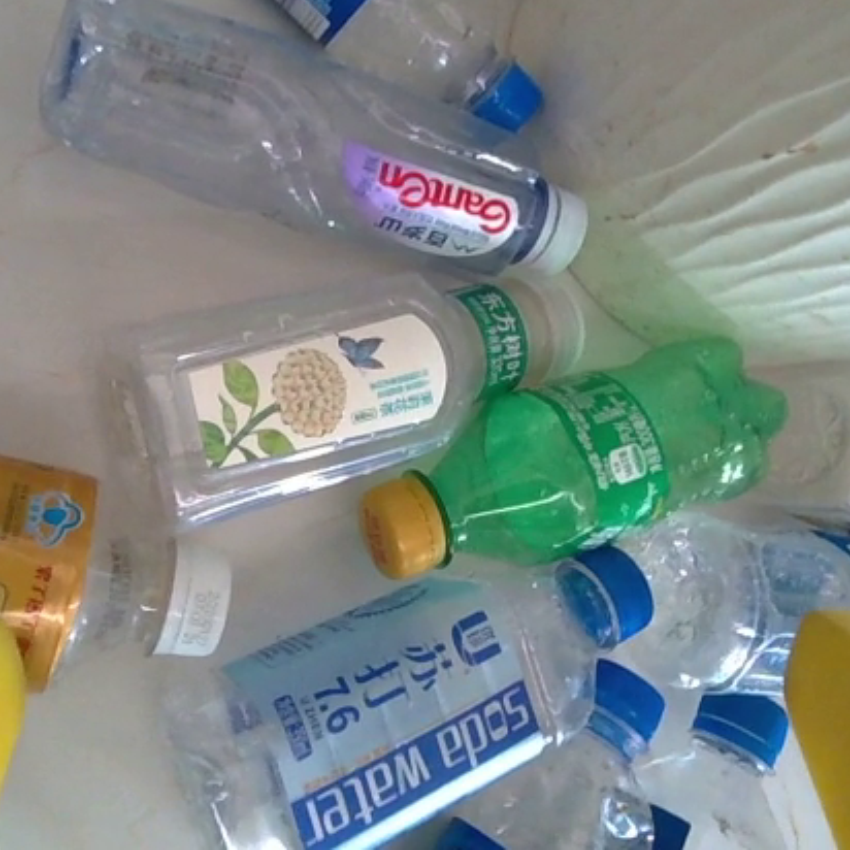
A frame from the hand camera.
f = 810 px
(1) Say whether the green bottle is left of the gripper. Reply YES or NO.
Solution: NO
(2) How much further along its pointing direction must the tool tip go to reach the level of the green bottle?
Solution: ~144 mm
